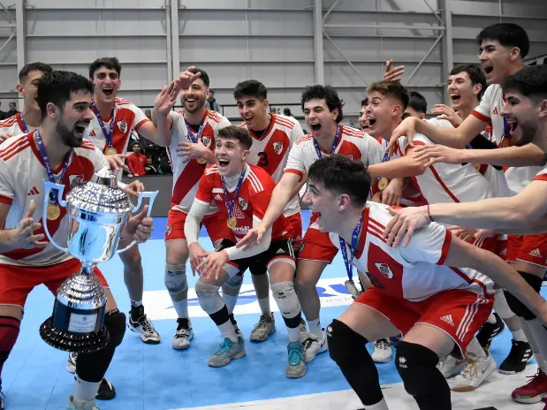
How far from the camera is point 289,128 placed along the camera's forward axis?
561 centimetres

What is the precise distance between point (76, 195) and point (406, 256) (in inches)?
68.6

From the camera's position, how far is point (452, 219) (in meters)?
2.68

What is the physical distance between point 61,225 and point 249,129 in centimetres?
236

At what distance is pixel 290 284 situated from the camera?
4.63 meters

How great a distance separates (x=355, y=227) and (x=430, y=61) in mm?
21541

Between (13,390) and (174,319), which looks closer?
(13,390)

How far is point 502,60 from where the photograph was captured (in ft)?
14.2

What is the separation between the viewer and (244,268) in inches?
195

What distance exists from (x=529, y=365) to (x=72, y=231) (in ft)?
11.9

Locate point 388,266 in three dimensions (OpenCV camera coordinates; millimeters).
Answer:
(650, 348, 3220)

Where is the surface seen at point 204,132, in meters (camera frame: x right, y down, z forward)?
(-0.69, -0.72, 5.63)

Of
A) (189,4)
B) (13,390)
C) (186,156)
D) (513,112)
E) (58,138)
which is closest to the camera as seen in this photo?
(513,112)

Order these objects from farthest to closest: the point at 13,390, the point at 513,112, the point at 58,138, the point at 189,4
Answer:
1. the point at 189,4
2. the point at 13,390
3. the point at 58,138
4. the point at 513,112

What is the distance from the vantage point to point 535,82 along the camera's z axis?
279 cm

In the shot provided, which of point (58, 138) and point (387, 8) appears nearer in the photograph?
point (58, 138)

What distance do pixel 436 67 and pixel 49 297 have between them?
65.8 feet

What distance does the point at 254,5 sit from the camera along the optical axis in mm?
21286

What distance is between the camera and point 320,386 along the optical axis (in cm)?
427

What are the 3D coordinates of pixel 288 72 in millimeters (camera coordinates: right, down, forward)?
(571, -5088, 21673)

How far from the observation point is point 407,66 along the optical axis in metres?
22.8

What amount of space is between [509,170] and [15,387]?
4.05 meters

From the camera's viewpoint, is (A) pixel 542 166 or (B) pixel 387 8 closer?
(A) pixel 542 166
